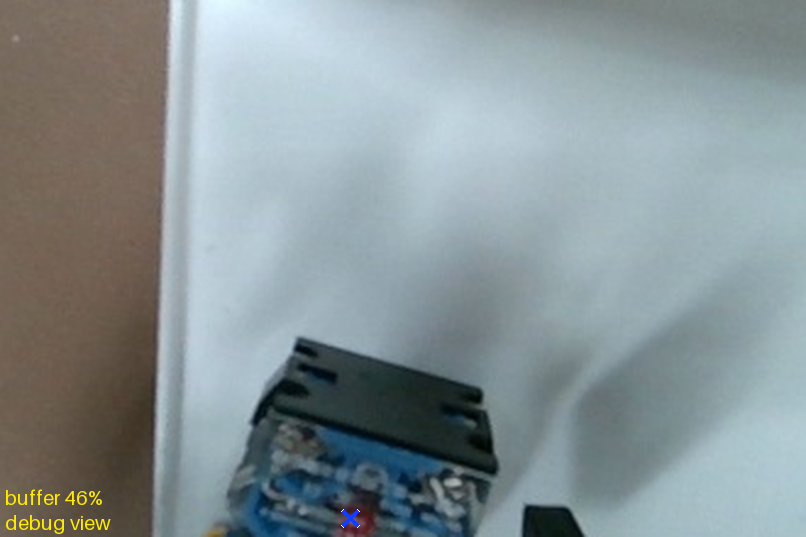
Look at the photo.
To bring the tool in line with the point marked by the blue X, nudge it right.
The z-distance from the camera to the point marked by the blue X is 145 millimeters.
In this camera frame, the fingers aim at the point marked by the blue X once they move up.
